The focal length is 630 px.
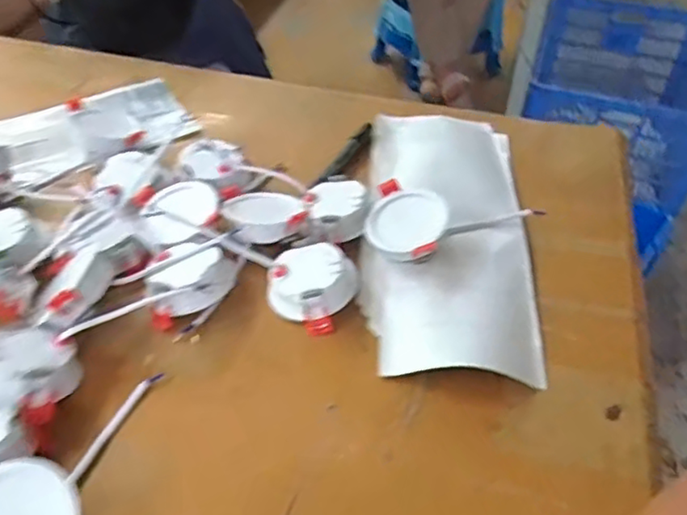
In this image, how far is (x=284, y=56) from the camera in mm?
2707

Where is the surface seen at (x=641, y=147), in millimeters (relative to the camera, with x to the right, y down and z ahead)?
(826, -306, 1752)

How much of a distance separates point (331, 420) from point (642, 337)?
258 mm

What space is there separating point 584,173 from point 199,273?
39.9 centimetres

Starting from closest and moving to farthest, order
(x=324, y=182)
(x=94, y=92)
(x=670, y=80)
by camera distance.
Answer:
(x=324, y=182) → (x=94, y=92) → (x=670, y=80)

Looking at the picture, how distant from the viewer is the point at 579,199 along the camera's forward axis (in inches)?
24.20

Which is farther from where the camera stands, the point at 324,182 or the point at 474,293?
the point at 324,182

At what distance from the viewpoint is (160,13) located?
4.225 ft

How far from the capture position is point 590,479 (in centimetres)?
40.7

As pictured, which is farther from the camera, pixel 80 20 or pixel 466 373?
pixel 80 20

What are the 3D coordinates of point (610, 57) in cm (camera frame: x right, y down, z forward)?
(96.2, -72.1, 227.7)

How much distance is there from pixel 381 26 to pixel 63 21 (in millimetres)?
1556

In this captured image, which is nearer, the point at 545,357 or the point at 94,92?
the point at 545,357

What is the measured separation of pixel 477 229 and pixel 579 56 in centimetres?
196.4

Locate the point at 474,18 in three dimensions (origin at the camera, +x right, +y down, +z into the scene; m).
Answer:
(0.434, -0.791, 2.086)

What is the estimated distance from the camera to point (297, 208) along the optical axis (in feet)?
1.858

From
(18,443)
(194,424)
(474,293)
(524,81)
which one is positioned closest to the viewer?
(18,443)

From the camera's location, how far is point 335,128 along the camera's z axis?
75.1 centimetres

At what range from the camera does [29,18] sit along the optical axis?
1.210m

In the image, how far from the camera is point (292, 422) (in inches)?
17.41

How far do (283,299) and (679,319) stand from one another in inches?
56.73

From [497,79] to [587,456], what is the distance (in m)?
2.464

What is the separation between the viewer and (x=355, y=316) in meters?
0.505
